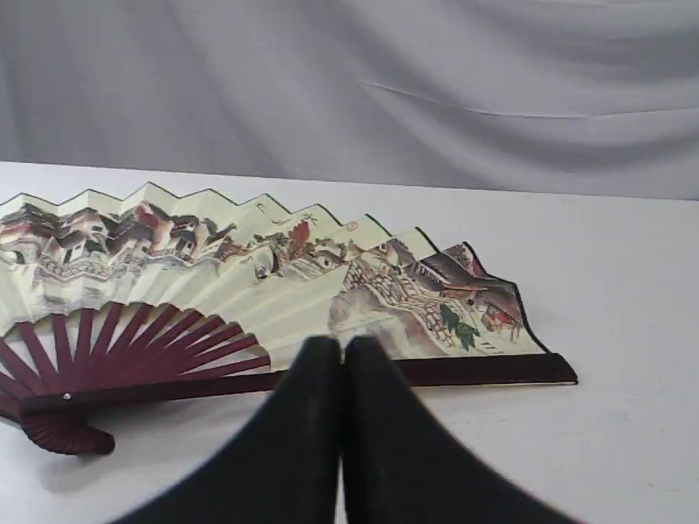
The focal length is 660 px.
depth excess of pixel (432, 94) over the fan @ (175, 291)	0.84m
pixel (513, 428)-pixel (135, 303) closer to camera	pixel (513, 428)
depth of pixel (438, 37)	1.26m
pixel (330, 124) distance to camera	1.36m
